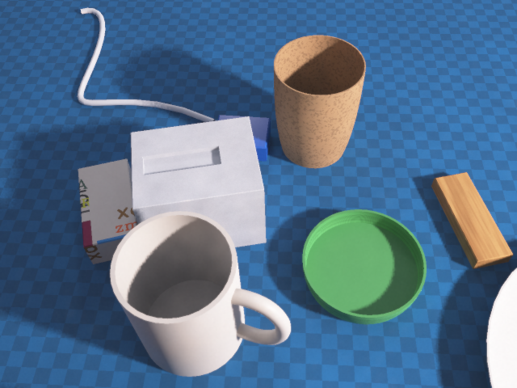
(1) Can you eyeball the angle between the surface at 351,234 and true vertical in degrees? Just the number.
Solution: 90
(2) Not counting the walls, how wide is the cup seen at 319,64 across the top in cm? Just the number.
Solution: 7.1
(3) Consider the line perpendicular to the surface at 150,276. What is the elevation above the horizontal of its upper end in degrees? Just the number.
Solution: 0
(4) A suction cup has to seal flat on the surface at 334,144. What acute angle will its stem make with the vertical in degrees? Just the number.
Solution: 85
